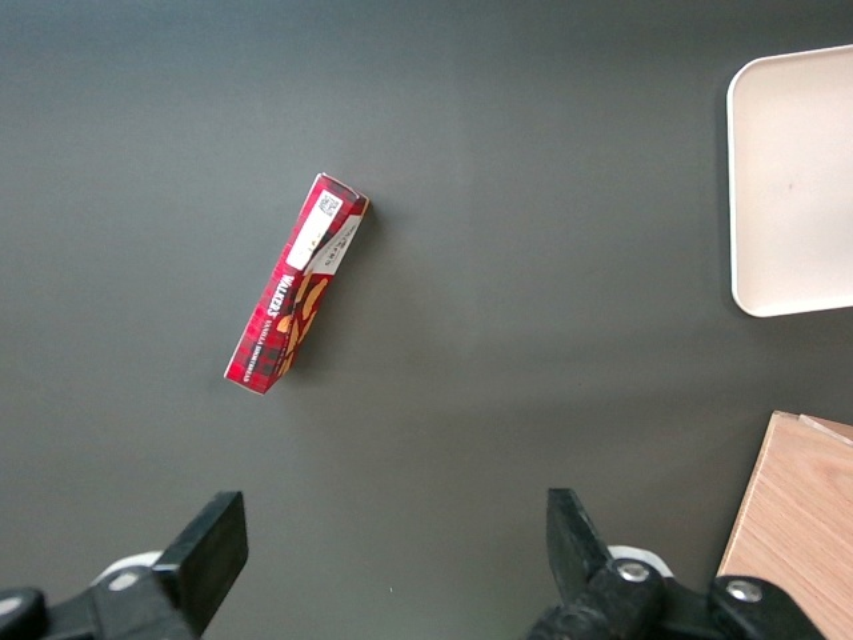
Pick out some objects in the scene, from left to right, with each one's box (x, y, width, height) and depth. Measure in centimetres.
1. red cookie box: [225, 173, 144, 220]; 45.5 cm
2. white plastic tray: [728, 45, 125, 272]; 53.6 cm

